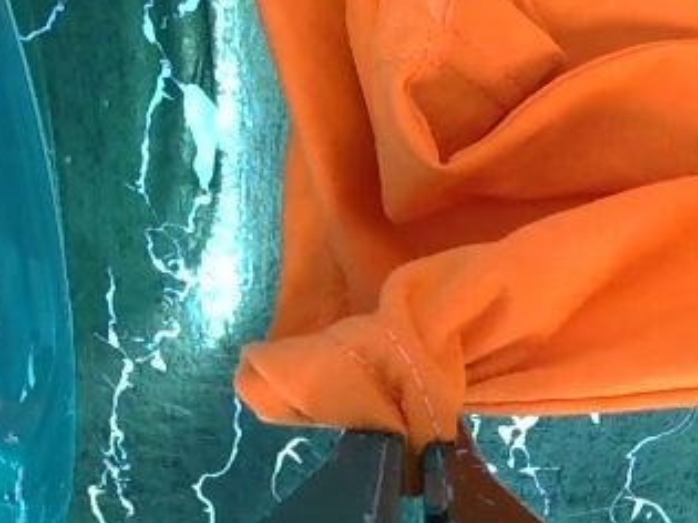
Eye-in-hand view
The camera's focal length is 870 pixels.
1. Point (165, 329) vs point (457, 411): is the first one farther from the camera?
Yes.
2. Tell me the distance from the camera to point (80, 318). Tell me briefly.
24.7 cm.
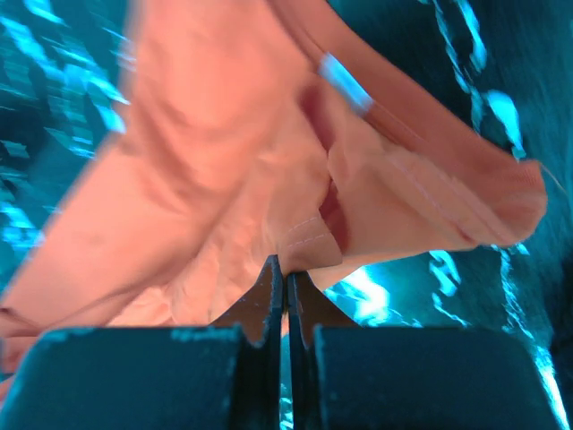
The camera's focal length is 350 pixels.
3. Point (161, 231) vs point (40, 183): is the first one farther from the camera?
No.
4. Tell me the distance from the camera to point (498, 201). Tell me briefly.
16.9 cm.
